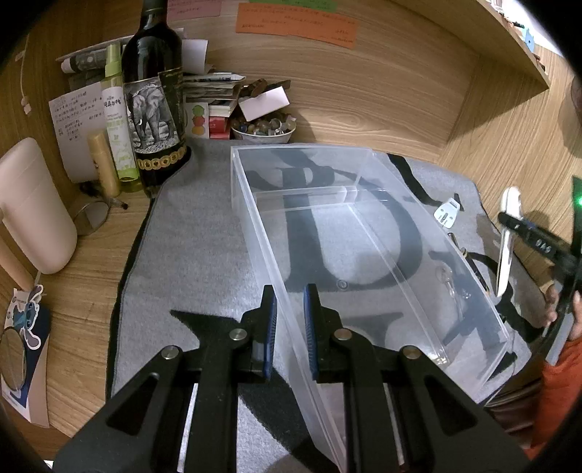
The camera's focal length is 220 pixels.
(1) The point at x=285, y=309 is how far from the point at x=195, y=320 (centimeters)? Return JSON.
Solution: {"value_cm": 10.0}
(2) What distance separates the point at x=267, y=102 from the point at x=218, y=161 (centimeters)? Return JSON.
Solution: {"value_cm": 11.9}
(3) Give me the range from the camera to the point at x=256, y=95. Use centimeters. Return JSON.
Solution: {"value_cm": 27.9}
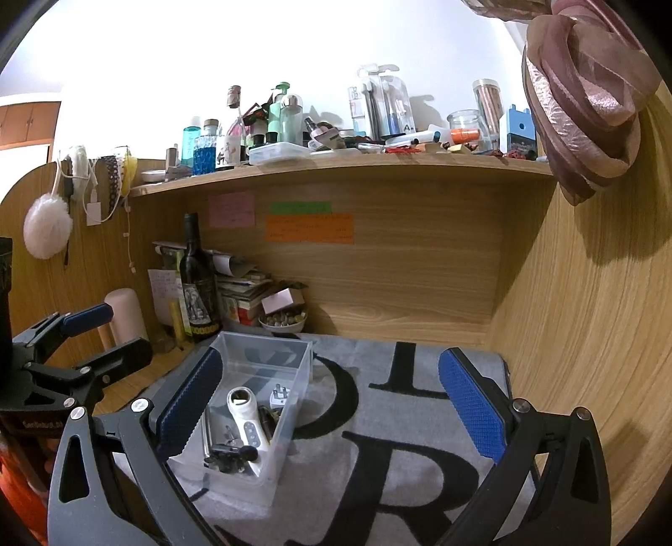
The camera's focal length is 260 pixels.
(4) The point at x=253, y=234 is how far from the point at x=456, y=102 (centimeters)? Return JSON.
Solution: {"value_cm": 56.3}
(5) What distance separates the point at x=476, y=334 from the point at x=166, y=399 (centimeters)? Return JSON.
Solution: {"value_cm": 59.6}
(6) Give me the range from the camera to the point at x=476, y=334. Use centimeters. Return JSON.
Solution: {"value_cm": 51.1}
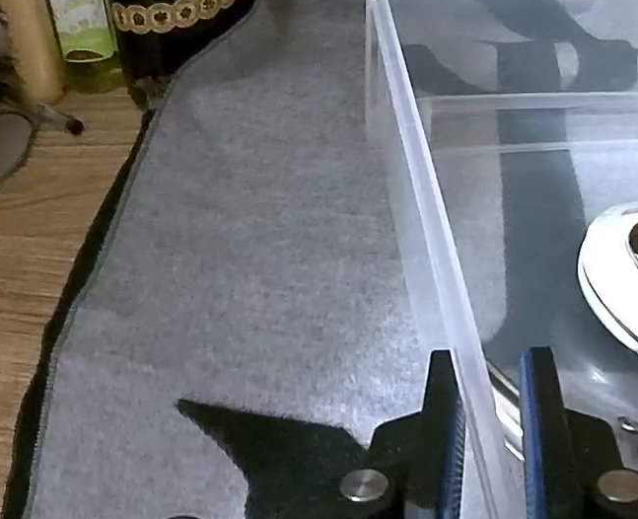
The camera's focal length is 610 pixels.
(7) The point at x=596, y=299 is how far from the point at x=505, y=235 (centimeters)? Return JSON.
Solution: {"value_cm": 5.6}
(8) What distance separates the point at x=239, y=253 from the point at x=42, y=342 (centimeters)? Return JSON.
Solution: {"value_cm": 8.8}
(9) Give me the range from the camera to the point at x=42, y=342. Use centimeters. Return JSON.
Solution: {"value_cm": 22.1}
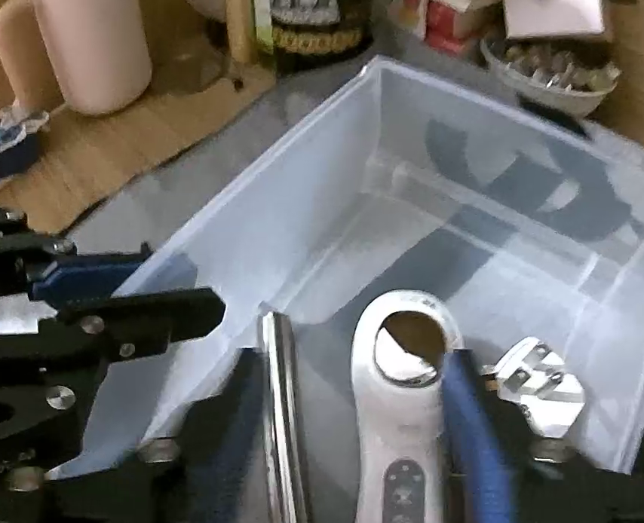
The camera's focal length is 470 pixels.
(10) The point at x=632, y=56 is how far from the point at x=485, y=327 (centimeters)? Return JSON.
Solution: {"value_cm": 27.5}
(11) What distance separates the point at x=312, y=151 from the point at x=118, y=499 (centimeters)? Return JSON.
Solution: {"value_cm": 16.1}
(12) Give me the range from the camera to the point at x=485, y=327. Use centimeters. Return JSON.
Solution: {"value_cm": 21.0}
